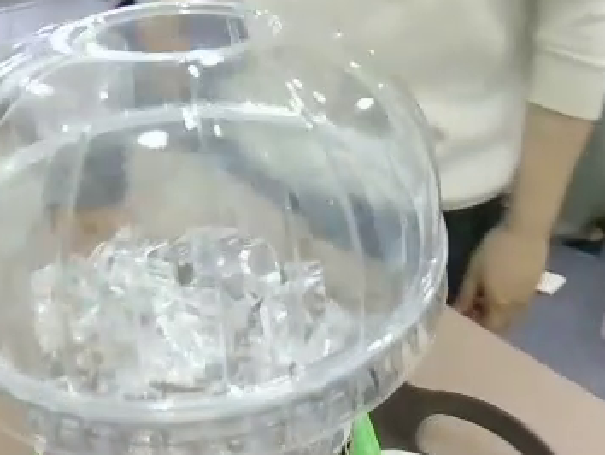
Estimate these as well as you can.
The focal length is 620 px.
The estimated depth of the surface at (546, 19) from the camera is 45.0 cm.
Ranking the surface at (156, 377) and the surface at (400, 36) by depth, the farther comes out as the surface at (400, 36).
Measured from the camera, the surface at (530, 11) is 48.0 cm away.
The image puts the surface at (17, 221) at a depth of 7.8 cm.
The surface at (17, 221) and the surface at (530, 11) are 49.9 cm apart.
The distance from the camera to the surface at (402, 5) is 47.3 cm.
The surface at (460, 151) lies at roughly 53.9 cm from the camera.
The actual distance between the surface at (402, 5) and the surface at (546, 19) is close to 11.7 cm.
